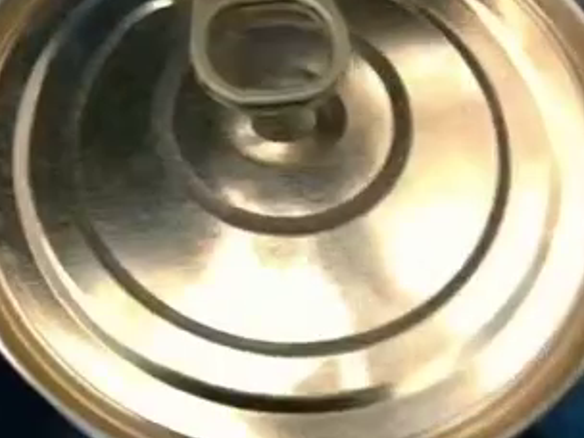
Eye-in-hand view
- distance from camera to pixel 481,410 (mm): 71
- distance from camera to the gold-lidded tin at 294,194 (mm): 76
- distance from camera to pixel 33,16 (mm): 78
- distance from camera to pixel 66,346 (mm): 69
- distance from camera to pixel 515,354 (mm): 73
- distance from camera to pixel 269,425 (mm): 68
